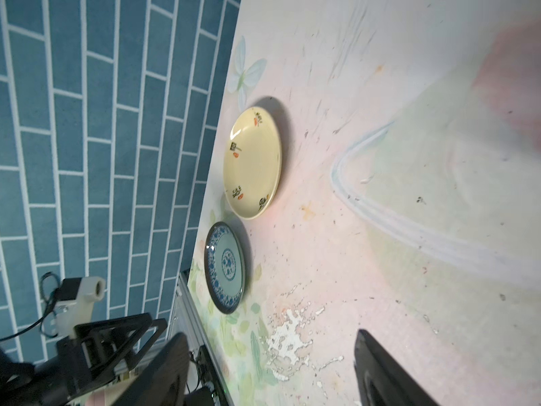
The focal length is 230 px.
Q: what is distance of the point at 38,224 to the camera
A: Maybe 40.6 centimetres.
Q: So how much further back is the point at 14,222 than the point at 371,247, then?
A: The point at 14,222 is farther by 17.7 centimetres.
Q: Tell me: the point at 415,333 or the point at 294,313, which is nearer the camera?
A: The closer one is the point at 415,333.
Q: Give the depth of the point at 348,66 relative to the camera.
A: 22.8 centimetres from the camera.
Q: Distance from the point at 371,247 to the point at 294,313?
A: I'd say 13.2 centimetres.
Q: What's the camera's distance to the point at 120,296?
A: Estimated at 56.8 centimetres.
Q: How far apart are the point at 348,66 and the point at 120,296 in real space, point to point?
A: Looks like 67.0 centimetres.
